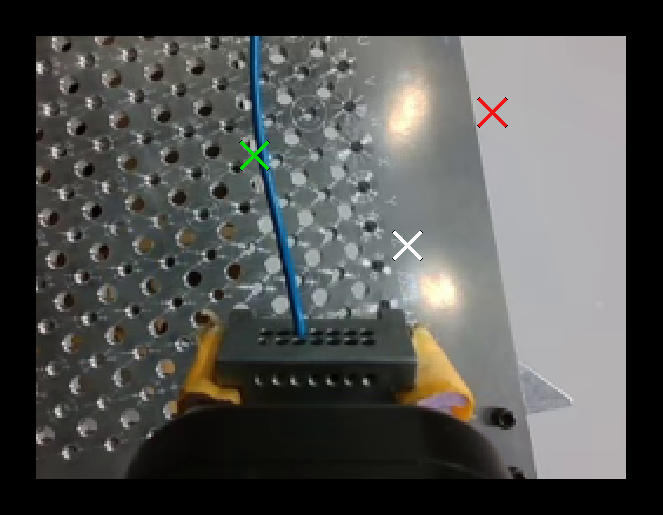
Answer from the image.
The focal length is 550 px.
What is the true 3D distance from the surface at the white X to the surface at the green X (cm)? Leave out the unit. 8.8
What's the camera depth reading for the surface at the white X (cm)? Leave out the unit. 27.9
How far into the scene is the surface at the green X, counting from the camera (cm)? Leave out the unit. 27.0
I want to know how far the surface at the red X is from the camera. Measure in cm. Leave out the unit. 29.8
